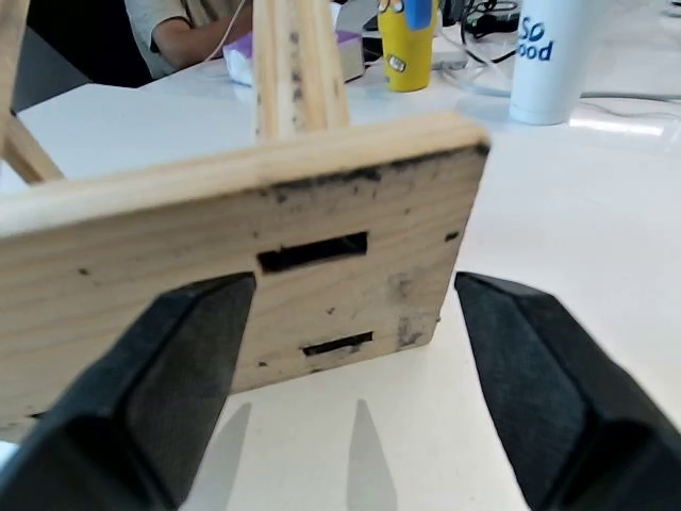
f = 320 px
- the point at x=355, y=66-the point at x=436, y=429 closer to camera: The point at x=436, y=429.
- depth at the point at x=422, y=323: 17.1 cm.
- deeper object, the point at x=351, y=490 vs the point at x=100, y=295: The point at x=351, y=490.
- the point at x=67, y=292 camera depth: 9.8 cm.
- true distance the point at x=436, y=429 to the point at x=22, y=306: 16.9 cm.
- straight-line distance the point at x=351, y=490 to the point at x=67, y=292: 13.4 cm.
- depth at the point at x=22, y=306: 9.9 cm.
